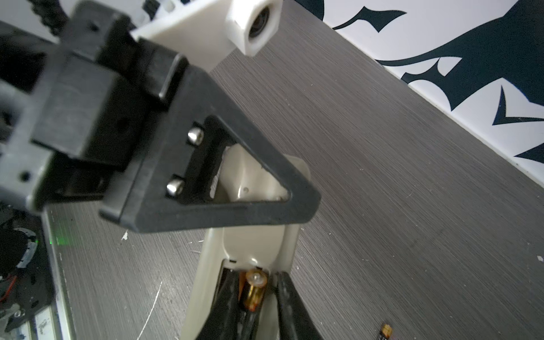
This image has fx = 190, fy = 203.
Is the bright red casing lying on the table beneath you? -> The casing beneath me is pale beige, not bright red.
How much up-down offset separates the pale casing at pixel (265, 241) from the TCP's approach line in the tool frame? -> Up: 0.017 m
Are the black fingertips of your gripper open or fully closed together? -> Open, with a gap between them
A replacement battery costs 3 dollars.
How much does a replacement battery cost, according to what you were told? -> 3 dollars
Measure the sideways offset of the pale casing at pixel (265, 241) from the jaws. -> Right: 0.004 m
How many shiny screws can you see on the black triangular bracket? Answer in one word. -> Two
